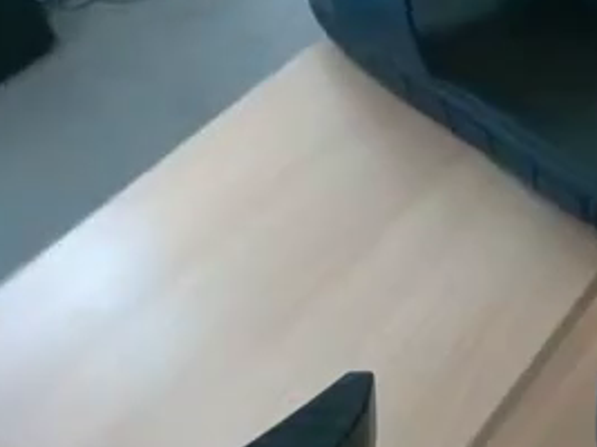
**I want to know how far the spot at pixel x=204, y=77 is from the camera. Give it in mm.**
approx. 2486 mm

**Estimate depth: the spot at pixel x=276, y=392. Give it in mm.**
approx. 226 mm

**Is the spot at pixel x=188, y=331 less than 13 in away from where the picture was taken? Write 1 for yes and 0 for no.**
1

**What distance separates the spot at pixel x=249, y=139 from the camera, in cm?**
approx. 31.0 cm

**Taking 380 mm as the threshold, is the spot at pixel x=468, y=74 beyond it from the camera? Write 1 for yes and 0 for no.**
0

